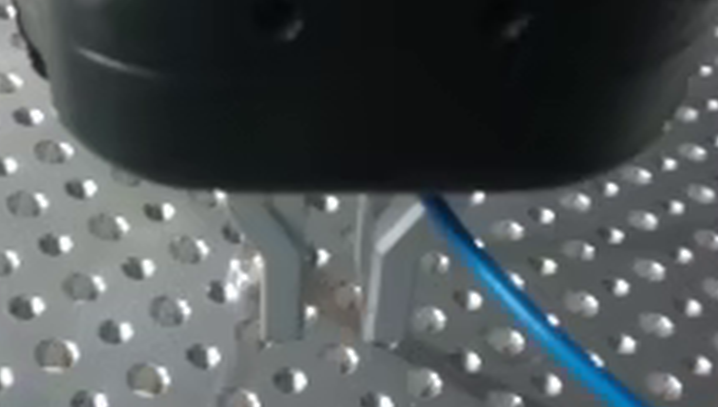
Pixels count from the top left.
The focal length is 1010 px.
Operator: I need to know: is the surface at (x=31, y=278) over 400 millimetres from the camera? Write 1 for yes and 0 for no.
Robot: 0
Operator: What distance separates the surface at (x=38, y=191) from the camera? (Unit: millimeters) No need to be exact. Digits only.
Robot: 239
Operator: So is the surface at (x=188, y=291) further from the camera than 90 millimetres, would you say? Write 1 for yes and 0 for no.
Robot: 1
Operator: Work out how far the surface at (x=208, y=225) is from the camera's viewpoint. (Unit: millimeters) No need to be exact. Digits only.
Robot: 248
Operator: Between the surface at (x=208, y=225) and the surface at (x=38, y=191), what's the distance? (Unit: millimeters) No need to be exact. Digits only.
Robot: 42
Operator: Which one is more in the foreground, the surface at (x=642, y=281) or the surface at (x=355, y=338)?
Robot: surface at (x=355, y=338)
